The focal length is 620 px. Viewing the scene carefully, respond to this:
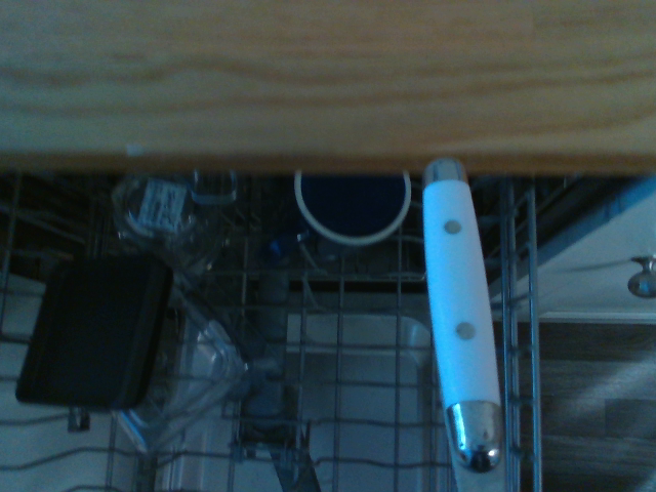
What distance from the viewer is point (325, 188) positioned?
426mm

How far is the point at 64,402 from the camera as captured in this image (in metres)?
0.389

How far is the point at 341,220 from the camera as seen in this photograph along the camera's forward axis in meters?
0.423

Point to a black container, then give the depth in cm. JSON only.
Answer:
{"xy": [97, 331], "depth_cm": 40.4}

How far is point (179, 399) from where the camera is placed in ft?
1.418

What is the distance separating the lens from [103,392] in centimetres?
38.3

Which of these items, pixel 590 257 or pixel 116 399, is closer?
pixel 116 399

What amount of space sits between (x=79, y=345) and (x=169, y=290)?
0.065 metres

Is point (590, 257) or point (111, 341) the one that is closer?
point (111, 341)

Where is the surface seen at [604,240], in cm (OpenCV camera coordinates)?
(20.9, 0.0, 47.6)

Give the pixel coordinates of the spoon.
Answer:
(460, 297)

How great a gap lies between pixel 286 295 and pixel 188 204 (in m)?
0.146

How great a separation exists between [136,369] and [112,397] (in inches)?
0.82

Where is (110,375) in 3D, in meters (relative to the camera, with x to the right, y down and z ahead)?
(-0.135, 0.084, 0.386)

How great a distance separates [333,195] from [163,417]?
0.193 metres

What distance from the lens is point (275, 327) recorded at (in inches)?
20.63

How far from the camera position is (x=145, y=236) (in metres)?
0.414

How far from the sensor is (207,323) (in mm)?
437
